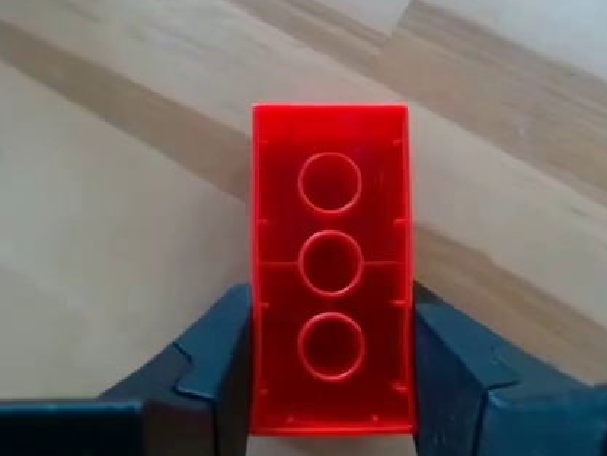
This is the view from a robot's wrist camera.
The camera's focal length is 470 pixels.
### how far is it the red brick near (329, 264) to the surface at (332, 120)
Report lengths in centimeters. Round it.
3 cm.

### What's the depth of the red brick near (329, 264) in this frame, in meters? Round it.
0.09 m.

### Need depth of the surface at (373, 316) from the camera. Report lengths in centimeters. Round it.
9 cm.

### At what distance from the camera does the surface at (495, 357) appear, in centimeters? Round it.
7 cm.

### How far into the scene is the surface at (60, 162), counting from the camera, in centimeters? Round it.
11 cm.

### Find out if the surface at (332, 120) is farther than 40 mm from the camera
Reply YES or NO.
YES.

